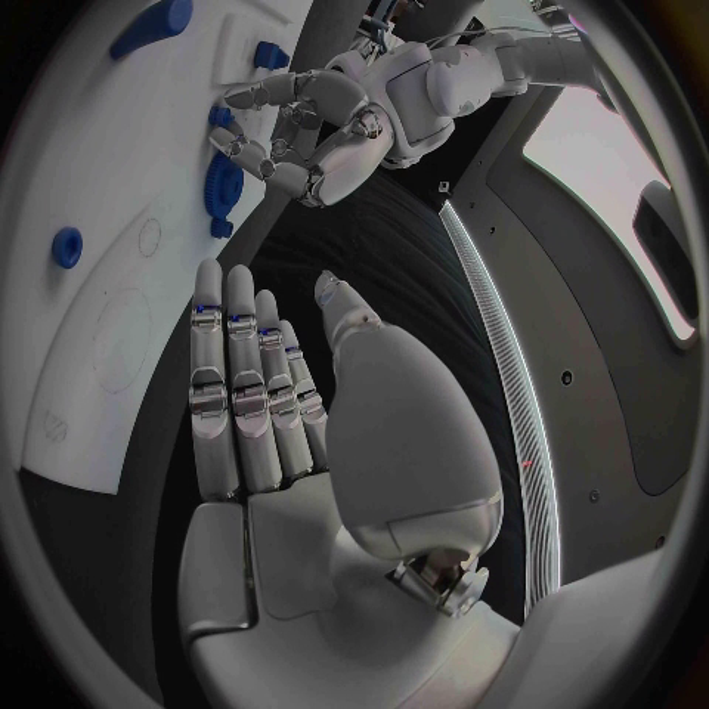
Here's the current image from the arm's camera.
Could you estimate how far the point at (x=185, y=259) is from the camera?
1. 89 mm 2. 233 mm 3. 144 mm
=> 3
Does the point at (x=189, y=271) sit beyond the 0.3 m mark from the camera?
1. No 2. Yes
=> 1
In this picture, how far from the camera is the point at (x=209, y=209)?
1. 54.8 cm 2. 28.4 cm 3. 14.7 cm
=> 3
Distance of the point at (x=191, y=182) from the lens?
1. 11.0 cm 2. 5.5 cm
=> 1
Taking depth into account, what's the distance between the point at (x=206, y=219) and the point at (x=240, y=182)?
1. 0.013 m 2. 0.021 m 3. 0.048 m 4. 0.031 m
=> 3
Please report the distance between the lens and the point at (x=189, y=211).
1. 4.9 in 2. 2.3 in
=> 1
